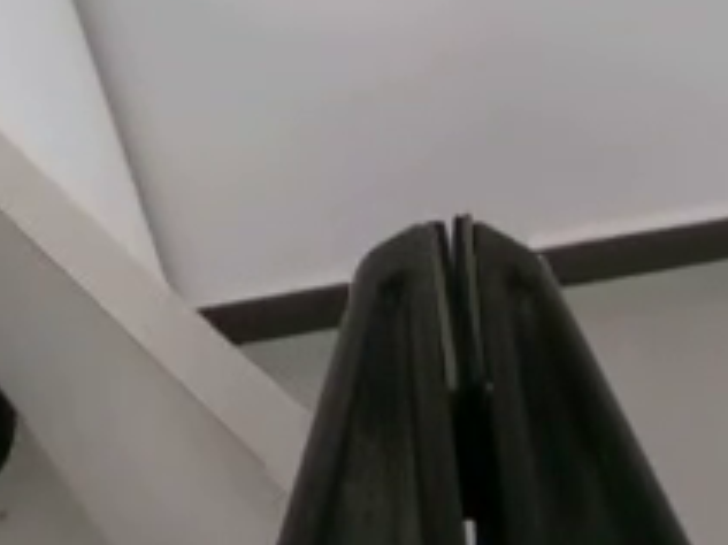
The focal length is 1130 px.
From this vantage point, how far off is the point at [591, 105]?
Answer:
91 cm
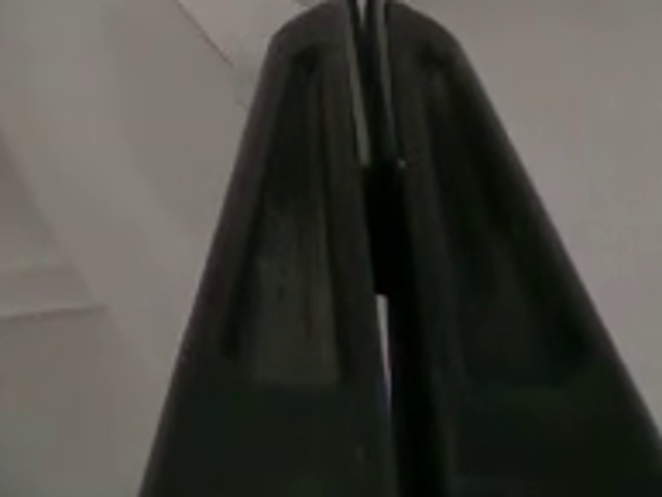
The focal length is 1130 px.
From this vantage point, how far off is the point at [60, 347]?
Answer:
96 cm
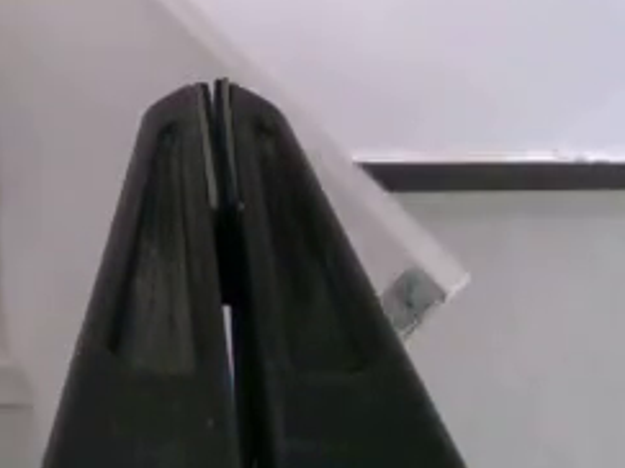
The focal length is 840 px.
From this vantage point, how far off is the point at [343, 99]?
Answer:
108 cm
